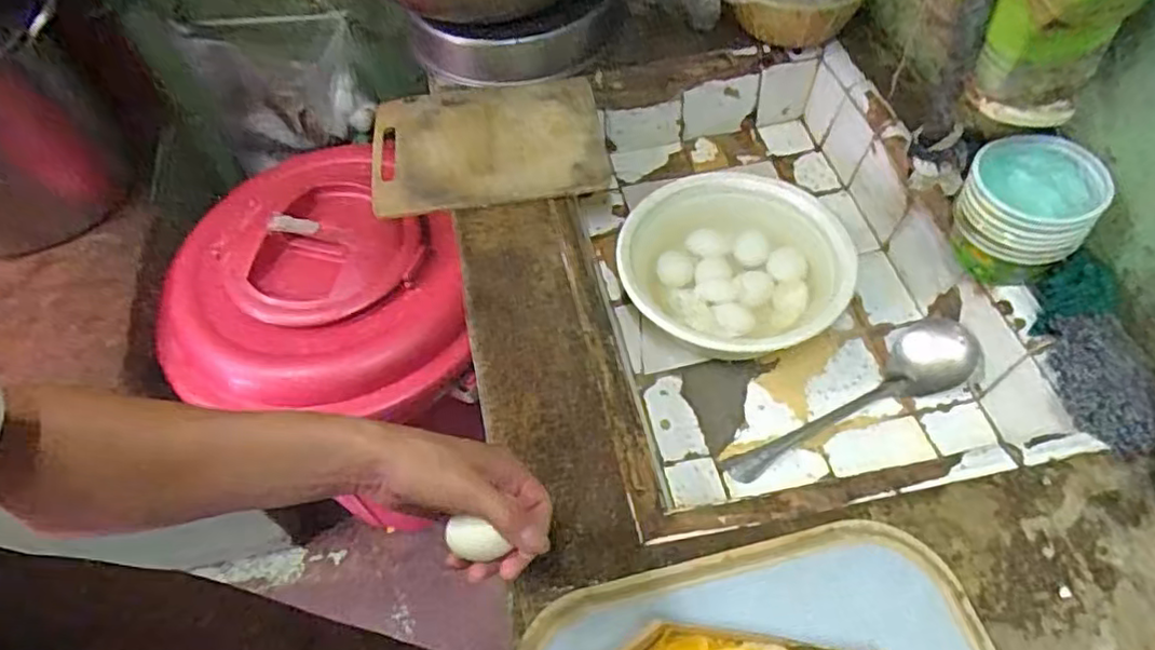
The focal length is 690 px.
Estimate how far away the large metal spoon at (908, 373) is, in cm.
72.1
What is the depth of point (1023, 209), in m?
0.632
